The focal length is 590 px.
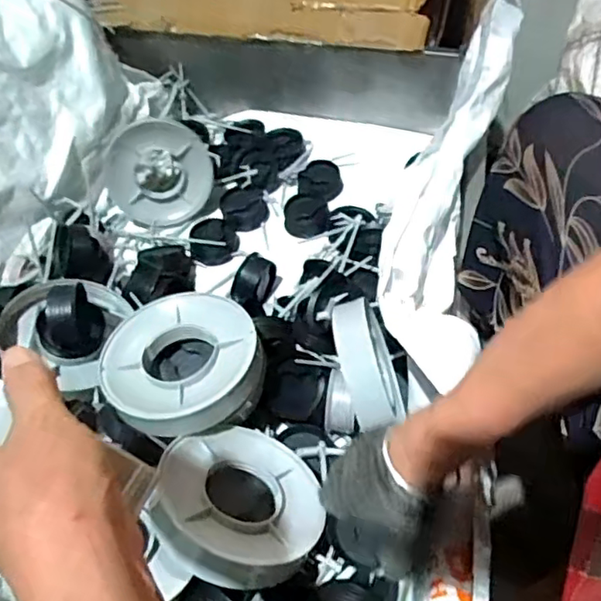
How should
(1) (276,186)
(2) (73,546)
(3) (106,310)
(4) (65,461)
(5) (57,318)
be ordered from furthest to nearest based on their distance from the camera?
(1) (276,186) → (3) (106,310) → (5) (57,318) → (4) (65,461) → (2) (73,546)

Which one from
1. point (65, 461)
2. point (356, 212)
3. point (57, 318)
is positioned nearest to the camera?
point (65, 461)

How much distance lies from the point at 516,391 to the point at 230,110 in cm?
89.6

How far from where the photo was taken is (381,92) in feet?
3.376

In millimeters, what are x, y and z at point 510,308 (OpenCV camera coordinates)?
(184, 7, 518)

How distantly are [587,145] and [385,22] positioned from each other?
628 mm

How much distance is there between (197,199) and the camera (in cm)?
91.8

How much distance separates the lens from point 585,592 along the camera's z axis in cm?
28.9

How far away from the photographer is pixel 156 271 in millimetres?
795

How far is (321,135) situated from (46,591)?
0.948 m

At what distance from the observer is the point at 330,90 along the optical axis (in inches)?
41.33

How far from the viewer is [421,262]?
1.957 ft

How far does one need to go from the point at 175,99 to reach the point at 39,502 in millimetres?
958

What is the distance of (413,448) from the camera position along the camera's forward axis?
0.421 m

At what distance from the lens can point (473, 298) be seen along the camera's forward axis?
21.85 inches

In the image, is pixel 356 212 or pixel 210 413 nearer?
pixel 210 413

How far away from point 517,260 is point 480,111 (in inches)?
12.95

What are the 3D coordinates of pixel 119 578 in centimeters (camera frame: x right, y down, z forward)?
(-6.4, 9.8, 20.8)

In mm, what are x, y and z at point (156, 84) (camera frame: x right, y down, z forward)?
(-254, -380, 1041)

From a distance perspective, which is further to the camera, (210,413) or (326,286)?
(326,286)

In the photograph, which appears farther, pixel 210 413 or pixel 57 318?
pixel 57 318

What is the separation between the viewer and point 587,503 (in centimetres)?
32.7

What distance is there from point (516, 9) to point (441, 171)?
0.333m
